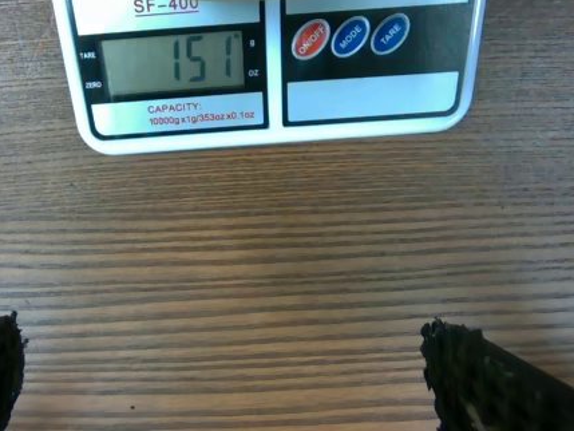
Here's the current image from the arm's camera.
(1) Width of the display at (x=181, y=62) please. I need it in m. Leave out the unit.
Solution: 0.019
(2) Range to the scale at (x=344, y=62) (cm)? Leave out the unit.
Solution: 15.8
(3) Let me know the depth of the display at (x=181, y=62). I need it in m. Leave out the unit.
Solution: 0.157
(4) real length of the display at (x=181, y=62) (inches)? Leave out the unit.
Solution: 2.0
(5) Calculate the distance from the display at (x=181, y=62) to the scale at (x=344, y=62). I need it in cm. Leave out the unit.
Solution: 5.9
